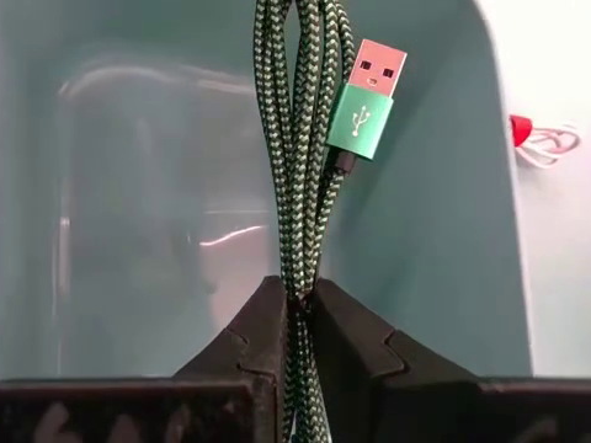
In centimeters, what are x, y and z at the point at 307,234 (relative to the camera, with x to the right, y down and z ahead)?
(0.3, 0.3, 9.9)

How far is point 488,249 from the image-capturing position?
0.445 feet

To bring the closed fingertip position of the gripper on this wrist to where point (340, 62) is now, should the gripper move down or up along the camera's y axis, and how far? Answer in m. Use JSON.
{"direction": "up", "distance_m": 0.061}

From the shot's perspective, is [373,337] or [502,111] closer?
[373,337]

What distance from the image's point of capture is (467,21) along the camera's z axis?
0.136 m

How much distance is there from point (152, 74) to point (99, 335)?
98 mm

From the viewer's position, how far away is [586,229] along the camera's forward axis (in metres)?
0.307

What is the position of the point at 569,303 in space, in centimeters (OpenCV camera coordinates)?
(18.5, 5.6, 28.4)

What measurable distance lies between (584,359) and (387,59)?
28.6 centimetres

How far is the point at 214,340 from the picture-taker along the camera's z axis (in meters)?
0.069

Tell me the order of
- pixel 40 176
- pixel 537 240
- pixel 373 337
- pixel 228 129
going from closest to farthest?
1. pixel 373 337
2. pixel 40 176
3. pixel 228 129
4. pixel 537 240

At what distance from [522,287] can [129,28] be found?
0.513 ft

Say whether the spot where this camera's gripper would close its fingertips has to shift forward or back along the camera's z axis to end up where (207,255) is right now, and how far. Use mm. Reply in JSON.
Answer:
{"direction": "forward", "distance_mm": 44}

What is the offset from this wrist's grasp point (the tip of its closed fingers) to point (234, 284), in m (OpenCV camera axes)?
(-0.026, 0.005, 0.048)

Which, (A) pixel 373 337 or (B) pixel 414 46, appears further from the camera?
(B) pixel 414 46

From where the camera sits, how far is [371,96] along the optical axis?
0.333 ft

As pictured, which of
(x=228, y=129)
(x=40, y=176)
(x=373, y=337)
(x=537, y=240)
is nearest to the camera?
(x=373, y=337)

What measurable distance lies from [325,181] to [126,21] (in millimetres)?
94

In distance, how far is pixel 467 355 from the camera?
0.468 feet

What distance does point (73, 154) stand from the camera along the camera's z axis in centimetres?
13.3

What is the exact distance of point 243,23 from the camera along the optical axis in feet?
0.465

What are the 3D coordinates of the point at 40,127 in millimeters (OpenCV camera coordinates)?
(-84, -31, 123)

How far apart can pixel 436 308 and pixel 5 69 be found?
5.97 inches

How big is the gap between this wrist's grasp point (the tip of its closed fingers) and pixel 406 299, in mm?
67

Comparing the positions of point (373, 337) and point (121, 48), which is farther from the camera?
point (121, 48)

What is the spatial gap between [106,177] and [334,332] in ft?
0.340

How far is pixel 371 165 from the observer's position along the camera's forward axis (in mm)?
173
